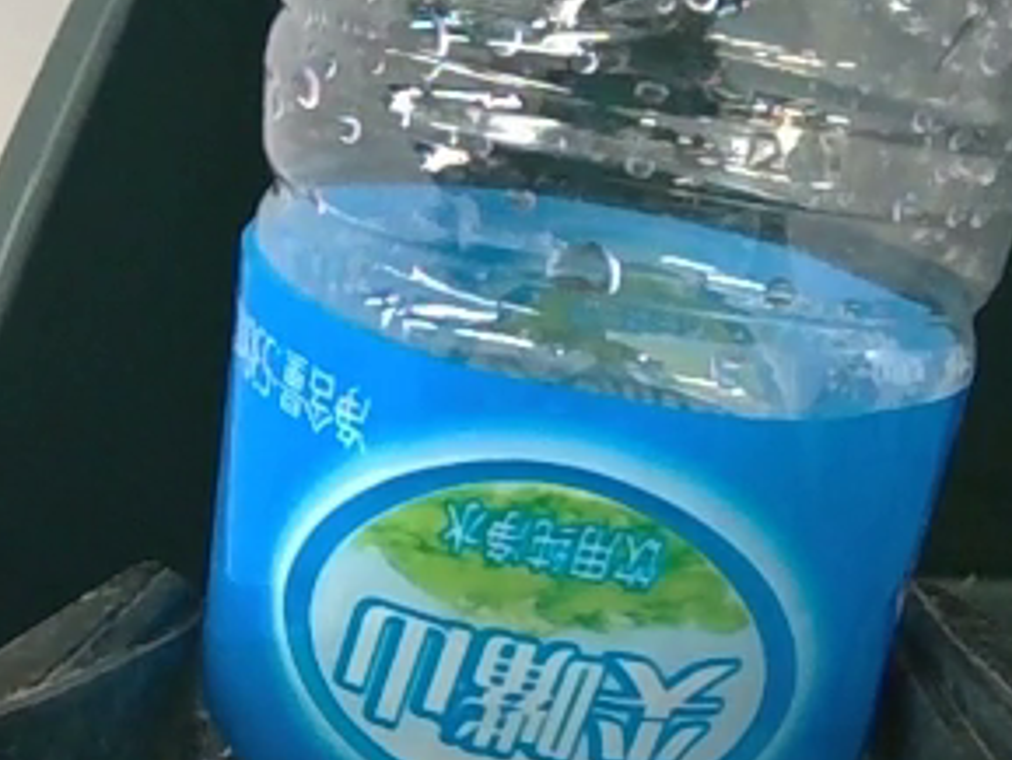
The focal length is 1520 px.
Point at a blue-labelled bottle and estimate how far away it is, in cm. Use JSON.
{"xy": [663, 36], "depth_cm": 10.6}
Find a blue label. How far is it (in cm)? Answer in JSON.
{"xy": [551, 607], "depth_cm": 10.5}
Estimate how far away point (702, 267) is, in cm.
10.6
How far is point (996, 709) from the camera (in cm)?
10.3
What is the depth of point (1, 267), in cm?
23.1
